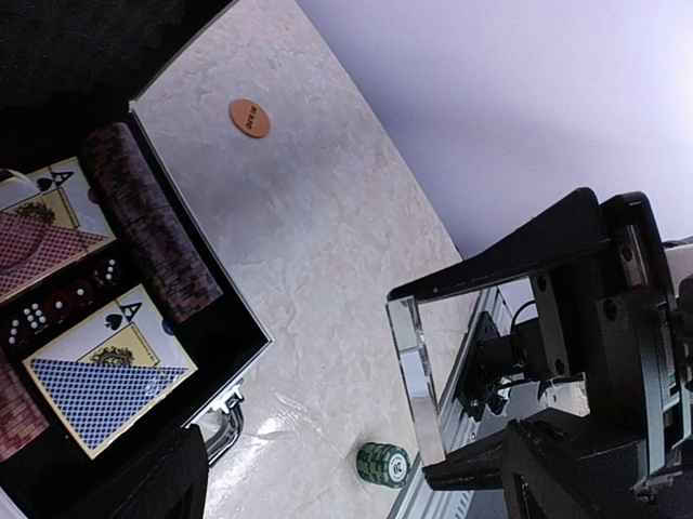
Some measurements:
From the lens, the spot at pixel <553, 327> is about 15 centimetres away.
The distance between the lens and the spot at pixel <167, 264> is 22 centimetres.
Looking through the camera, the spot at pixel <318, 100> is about 48 centimetres away.
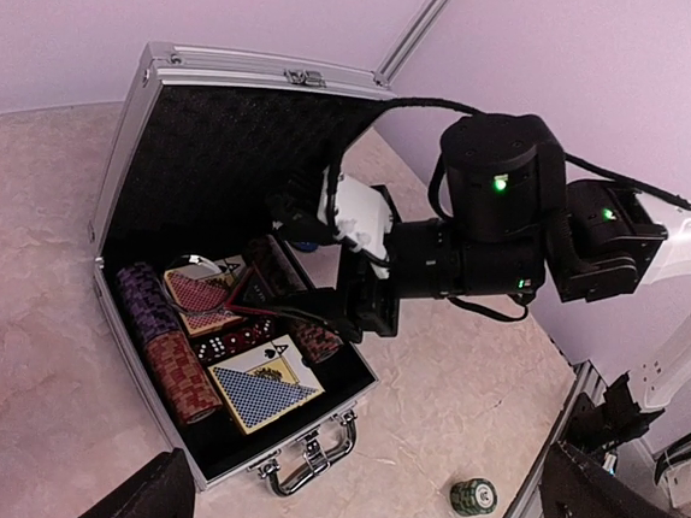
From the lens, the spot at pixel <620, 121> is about 61 centimetres away.
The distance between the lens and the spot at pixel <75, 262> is 34 centimetres.
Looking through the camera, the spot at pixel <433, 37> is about 80 centimetres away.
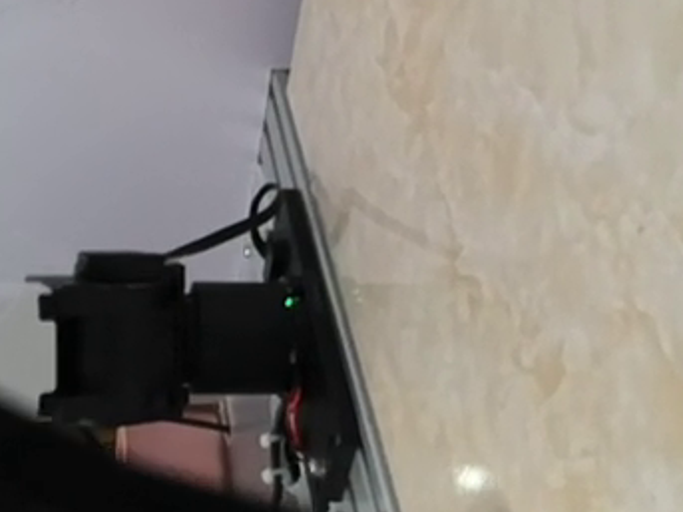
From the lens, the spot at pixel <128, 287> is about 49 centimetres away.
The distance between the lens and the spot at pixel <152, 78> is 69 centimetres.
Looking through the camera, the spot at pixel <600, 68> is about 26 centimetres away.
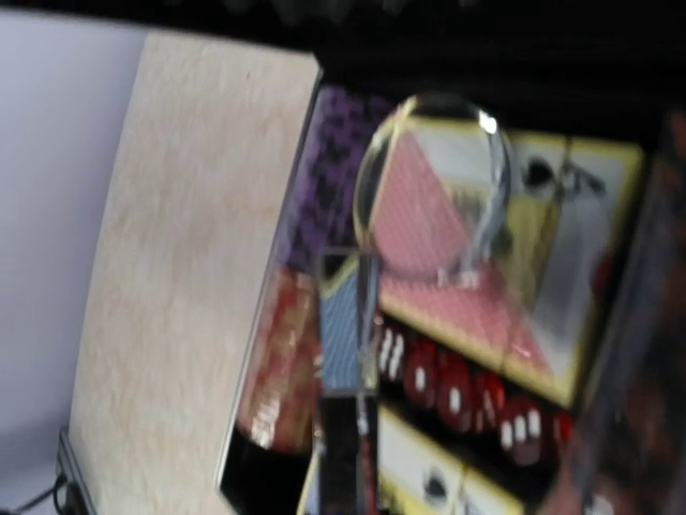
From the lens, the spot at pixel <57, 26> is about 60 centimetres away.
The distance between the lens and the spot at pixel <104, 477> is 51 centimetres.
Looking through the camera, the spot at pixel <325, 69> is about 22 centimetres away.
